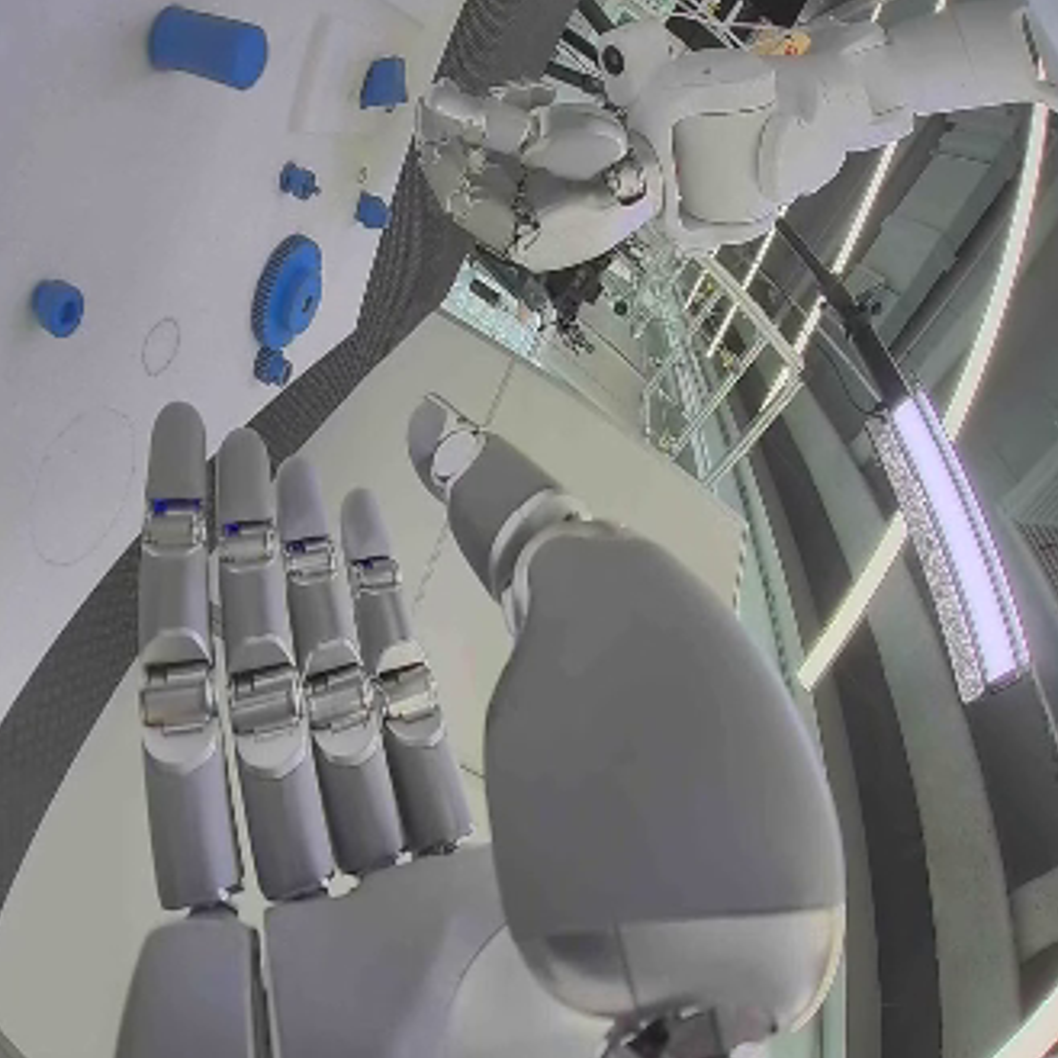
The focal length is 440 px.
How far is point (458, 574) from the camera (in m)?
1.350
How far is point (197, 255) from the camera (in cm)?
15.5
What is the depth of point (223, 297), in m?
0.192
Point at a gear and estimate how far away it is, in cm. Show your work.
Pixel: (287, 291)
Edges: (270, 350), (307, 237)
Span in the image = √((307 − 270)² + (350 − 237)²) = 119 px
True span ≈ 6.3 cm
Distance from the camera = focal length × true span ÷ span in the image = 440 × 6.3 ÷ 119 = 23.3 cm
